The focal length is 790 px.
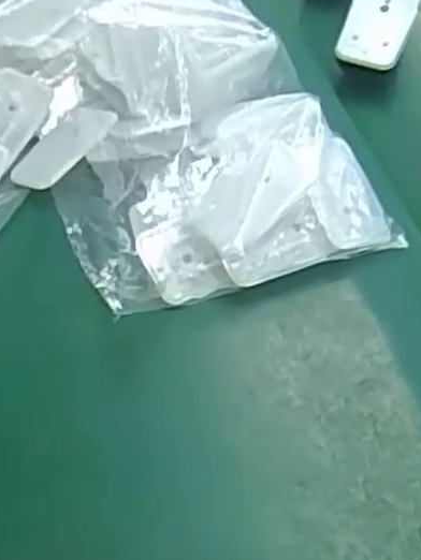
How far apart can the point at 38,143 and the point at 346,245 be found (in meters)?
0.200

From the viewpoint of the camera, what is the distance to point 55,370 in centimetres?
39.9

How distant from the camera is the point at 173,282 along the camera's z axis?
0.411m

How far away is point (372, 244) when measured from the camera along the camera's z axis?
0.424 m

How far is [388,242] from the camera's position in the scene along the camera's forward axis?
0.432 metres

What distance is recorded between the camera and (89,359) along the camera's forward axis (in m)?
0.403

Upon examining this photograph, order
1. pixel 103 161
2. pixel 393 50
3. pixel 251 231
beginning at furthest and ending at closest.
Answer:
pixel 393 50 → pixel 103 161 → pixel 251 231

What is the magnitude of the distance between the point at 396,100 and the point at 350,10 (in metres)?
0.065

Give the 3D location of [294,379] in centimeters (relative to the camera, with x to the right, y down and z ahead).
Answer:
(4.1, 4.9, 38.4)

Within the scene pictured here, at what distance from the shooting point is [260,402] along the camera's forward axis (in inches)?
14.89

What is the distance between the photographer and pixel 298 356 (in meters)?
0.392

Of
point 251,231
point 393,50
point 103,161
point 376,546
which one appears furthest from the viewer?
point 393,50

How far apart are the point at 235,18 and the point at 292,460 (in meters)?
0.268

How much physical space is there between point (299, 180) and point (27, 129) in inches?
6.72

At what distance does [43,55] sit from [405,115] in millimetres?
230

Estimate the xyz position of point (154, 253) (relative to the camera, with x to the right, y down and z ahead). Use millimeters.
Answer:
(-30, -13, 422)

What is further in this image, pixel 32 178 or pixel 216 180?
pixel 32 178

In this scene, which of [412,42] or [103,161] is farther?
[412,42]

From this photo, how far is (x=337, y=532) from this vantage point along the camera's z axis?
1.088ft

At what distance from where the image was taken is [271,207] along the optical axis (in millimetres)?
421

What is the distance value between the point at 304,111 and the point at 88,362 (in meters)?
0.181

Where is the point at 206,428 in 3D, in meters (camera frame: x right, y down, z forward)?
(-0.002, 0.071, 0.372)

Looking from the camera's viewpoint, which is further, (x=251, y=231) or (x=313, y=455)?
(x=251, y=231)
